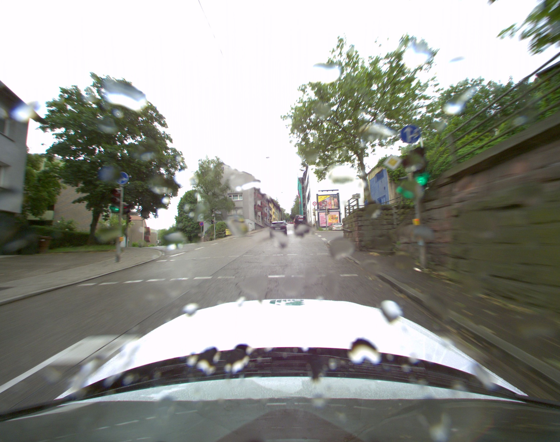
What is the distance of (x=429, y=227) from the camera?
588cm

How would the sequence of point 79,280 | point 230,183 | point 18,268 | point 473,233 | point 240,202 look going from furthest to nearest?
point 240,202, point 230,183, point 18,268, point 79,280, point 473,233

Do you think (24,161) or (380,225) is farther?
(24,161)

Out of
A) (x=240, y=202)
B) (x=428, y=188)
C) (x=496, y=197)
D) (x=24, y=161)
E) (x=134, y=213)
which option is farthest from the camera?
(x=134, y=213)

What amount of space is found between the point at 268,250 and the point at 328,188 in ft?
97.3

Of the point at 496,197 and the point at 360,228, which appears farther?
the point at 360,228

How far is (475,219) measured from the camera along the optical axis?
4179 millimetres

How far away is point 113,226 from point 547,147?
144 ft

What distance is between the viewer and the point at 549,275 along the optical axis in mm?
2853

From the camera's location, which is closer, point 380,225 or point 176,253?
point 380,225

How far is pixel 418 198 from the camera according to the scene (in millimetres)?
6557

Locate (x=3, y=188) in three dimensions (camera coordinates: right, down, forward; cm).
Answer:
(-1424, -154, 1064)

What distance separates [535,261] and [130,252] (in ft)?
55.6

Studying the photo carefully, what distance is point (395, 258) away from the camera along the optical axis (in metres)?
7.35

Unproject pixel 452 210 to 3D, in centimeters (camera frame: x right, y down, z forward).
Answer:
(383, -20, 476)

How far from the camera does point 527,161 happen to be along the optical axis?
3.41m

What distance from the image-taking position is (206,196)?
35600 mm

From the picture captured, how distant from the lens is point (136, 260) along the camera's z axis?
400 inches

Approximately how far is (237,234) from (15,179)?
830 inches

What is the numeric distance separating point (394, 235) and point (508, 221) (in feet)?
14.5

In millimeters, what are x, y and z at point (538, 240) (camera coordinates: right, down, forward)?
(3741, 300, 3085)

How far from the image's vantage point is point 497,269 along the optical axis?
3.55 metres

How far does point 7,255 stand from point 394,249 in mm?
18879
